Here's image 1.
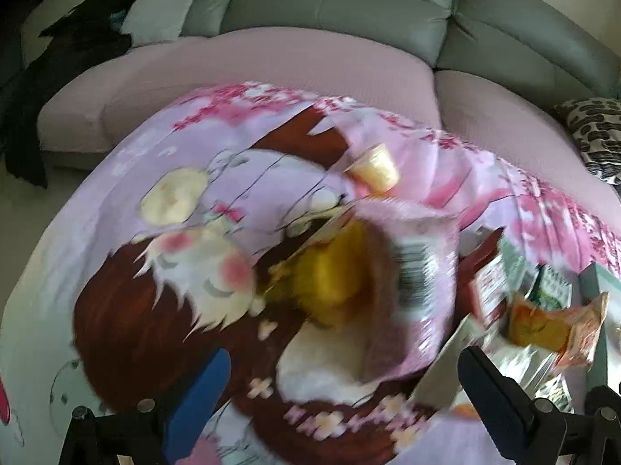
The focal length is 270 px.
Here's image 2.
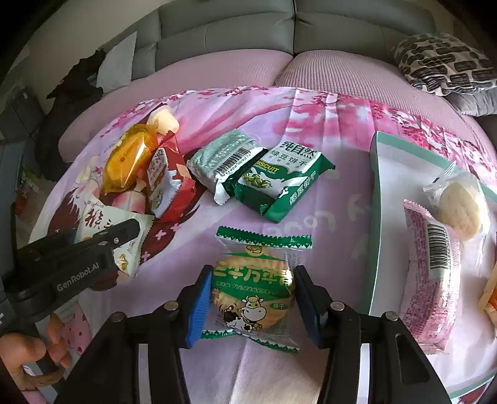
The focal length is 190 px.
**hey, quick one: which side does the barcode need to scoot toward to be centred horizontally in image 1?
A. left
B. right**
A. left

